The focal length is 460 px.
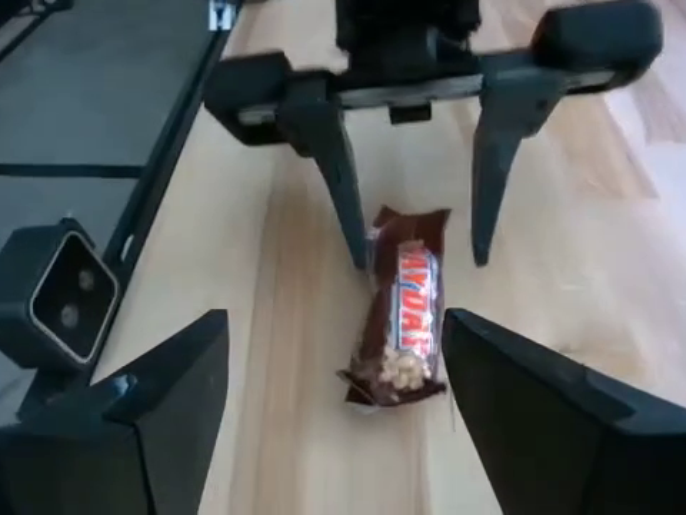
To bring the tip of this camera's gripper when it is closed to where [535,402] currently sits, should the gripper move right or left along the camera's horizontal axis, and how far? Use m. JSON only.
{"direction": "right", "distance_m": 0.029}

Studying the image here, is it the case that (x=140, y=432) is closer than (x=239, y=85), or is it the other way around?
(x=140, y=432)

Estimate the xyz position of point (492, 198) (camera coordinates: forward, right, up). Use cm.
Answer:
(20.0, 6.2, 2.5)

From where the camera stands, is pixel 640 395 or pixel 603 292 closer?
pixel 640 395

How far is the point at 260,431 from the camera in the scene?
180 millimetres

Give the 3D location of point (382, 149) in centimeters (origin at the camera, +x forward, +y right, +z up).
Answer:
(29.3, 2.4, 6.7)

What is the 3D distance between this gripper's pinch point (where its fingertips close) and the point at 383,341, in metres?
0.074

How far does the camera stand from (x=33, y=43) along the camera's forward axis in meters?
2.286

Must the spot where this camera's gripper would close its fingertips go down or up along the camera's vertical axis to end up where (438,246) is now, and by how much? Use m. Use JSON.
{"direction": "up", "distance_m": 0.023}

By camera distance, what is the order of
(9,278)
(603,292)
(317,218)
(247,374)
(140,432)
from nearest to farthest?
(140,432) → (9,278) → (247,374) → (603,292) → (317,218)

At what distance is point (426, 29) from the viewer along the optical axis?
0.197 metres

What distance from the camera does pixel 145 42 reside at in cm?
222.2

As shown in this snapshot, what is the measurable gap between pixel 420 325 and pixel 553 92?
0.105 m

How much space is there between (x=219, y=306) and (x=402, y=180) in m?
0.127

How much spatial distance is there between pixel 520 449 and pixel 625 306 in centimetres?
16.4

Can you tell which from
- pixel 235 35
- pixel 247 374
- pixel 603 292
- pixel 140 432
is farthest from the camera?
pixel 235 35

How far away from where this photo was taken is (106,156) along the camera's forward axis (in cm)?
164.8

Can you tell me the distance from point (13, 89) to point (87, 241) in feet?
7.905

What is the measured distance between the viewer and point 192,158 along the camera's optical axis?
0.958 ft

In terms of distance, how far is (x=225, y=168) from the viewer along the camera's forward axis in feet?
0.935

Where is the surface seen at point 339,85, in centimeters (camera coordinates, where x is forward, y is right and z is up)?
(21.0, -0.2, 7.8)

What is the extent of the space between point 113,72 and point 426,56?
7.472ft

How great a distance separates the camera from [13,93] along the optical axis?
6.467 feet

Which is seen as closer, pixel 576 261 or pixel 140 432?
pixel 140 432

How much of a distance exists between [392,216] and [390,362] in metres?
0.074

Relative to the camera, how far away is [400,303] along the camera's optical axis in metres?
0.190

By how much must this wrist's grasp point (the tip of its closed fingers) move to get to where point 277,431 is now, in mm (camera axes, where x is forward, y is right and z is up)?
(70, -27, -50)
